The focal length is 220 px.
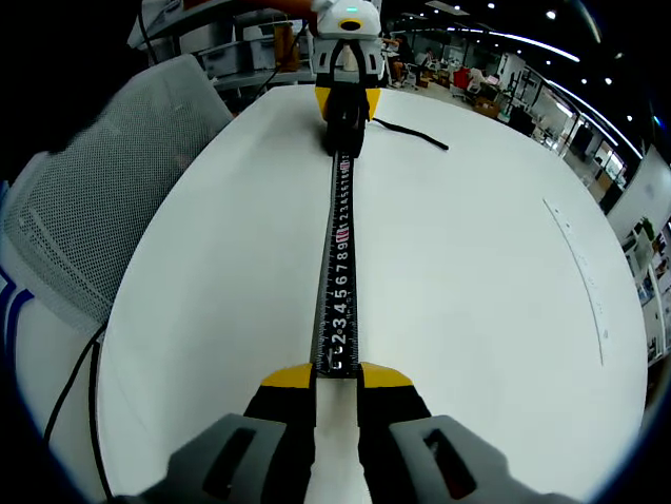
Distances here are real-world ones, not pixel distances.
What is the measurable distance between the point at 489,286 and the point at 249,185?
0.830 ft

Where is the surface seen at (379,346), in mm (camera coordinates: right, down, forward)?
(28, 60, 132)

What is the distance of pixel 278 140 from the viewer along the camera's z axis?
0.275 m

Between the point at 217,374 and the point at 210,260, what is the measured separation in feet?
0.297

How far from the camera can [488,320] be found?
0.141 m

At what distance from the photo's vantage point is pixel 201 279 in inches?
6.01

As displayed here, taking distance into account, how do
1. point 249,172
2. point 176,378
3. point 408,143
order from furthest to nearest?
point 408,143, point 249,172, point 176,378

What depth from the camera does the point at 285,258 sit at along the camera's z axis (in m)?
0.167

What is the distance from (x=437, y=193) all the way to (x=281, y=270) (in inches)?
7.20

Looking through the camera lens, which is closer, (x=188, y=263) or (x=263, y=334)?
(x=263, y=334)

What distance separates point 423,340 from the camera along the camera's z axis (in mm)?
134

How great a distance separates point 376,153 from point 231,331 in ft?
0.830

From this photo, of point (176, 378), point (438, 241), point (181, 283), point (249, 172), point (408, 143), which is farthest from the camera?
point (408, 143)

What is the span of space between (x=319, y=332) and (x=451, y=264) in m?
0.121

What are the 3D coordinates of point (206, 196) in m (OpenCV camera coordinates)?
(-0.139, -0.061, 0.208)

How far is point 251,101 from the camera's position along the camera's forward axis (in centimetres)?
121.6

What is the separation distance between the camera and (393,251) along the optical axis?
0.175 m

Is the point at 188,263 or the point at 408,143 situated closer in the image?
the point at 188,263

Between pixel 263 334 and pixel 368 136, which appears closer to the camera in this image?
pixel 263 334

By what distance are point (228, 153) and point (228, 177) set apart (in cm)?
6.5

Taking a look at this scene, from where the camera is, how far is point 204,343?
125 mm

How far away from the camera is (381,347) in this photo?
132mm

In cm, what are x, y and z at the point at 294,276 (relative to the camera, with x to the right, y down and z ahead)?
(-3.0, 1.8, 15.9)
